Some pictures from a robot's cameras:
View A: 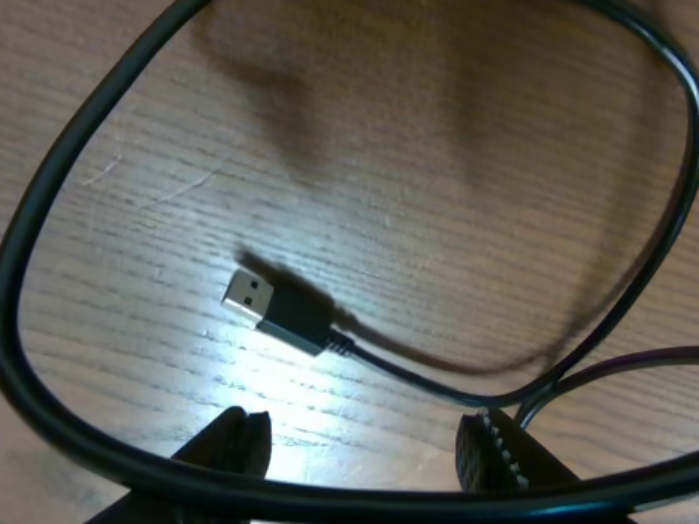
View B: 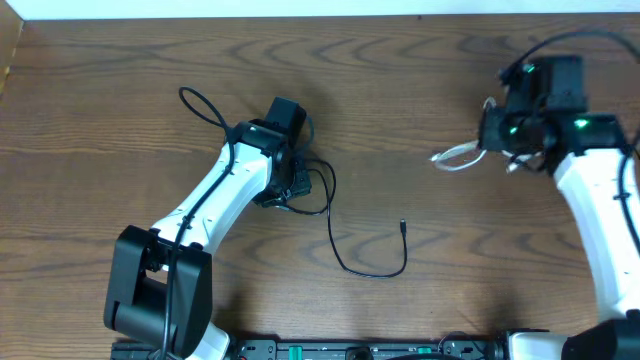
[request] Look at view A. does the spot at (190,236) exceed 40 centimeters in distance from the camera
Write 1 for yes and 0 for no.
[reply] 0
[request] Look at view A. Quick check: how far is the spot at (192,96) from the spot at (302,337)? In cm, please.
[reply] About 7.4 centimeters.
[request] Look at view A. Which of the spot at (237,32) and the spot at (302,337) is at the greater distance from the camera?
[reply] The spot at (302,337).
